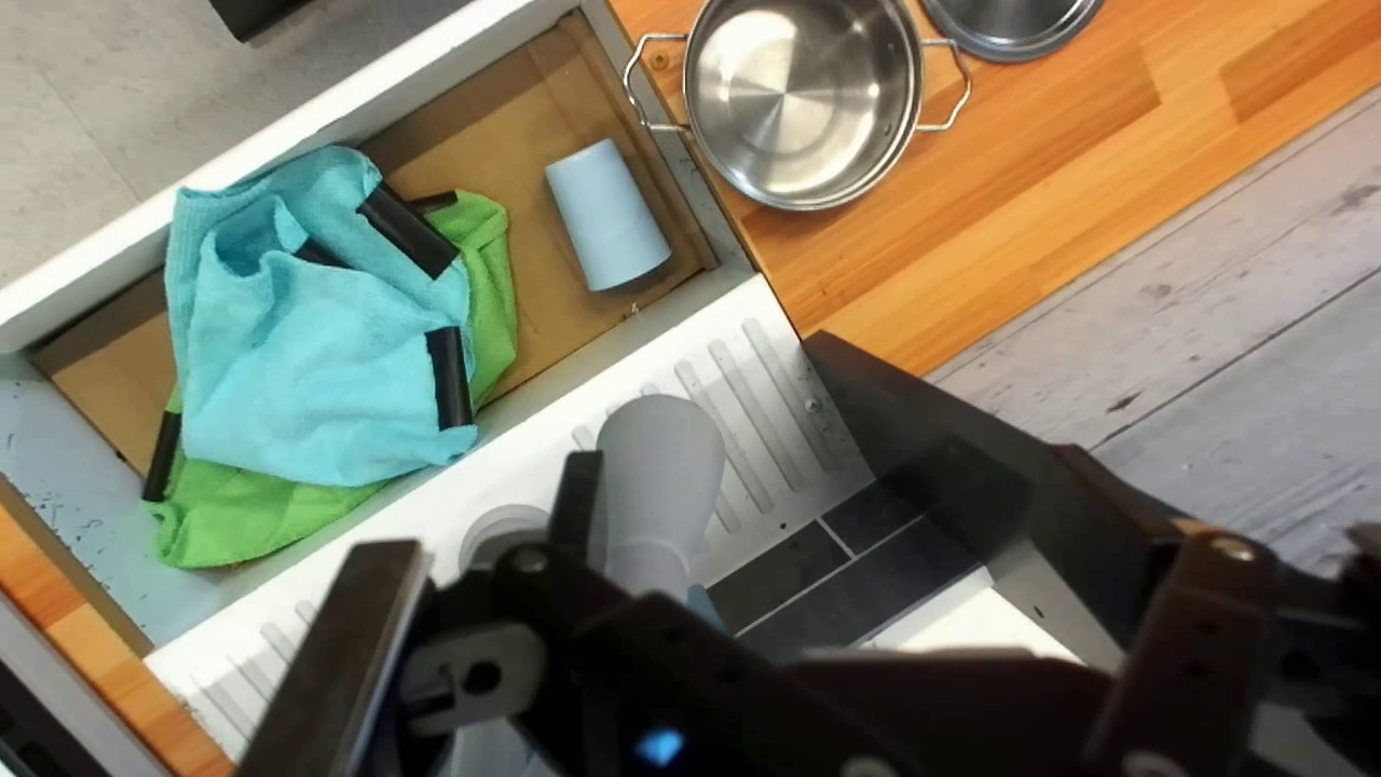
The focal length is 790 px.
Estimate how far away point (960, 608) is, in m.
0.292
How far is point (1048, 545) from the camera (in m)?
0.156
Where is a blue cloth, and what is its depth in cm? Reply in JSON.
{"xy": [299, 332], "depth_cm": 37.4}
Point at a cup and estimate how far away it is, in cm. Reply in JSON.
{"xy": [611, 225], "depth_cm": 39.1}
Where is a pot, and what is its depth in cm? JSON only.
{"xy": [803, 73], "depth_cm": 32.8}
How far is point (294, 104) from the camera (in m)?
0.846
